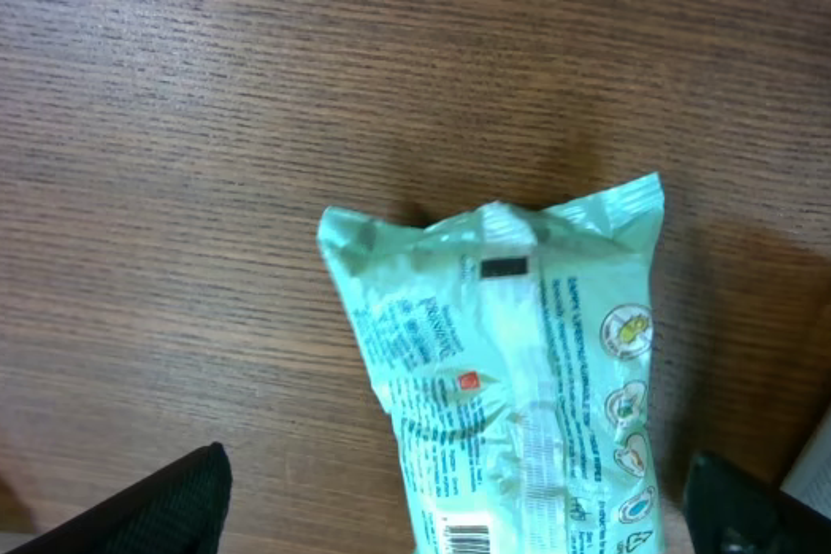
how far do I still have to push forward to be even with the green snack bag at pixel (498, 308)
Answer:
2.8 centimetres
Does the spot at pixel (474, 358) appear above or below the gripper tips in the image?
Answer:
above
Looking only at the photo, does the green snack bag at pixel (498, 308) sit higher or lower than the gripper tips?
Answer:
higher
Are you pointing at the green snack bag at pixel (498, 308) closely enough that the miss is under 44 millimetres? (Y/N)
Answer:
Y
